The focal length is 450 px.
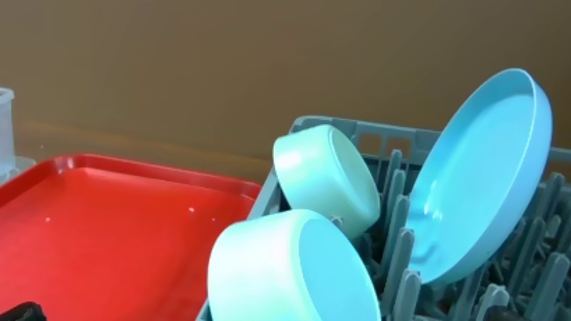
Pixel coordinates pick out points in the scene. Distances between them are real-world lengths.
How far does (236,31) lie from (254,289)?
450 millimetres

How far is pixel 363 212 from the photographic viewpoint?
0.38 meters

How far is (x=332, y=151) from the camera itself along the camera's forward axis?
37.5cm

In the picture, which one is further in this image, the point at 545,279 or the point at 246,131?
the point at 246,131

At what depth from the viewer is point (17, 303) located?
0.35 metres

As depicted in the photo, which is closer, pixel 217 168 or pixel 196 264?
pixel 196 264

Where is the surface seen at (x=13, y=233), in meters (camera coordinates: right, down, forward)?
(-0.268, 0.072, 0.431)

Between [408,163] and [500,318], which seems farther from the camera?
[408,163]

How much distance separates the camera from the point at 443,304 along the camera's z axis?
0.39 m

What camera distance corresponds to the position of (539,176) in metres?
0.29

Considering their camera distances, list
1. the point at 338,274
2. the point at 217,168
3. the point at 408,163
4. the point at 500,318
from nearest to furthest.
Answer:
the point at 500,318 < the point at 338,274 < the point at 408,163 < the point at 217,168

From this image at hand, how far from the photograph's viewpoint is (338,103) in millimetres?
620

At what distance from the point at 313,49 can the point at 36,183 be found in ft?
1.25

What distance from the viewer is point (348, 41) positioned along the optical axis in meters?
0.59

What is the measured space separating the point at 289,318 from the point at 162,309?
179mm

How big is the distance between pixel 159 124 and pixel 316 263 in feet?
1.61

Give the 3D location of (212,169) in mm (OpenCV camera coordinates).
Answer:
(-100, 12, 617)

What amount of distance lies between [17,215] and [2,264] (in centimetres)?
8.2

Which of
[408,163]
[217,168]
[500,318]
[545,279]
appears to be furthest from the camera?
[217,168]

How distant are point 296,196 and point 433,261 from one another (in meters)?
0.13

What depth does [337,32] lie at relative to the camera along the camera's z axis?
58.6 cm

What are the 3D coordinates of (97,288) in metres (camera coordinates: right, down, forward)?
(-0.160, 0.108, 0.375)

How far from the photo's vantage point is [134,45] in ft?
2.10
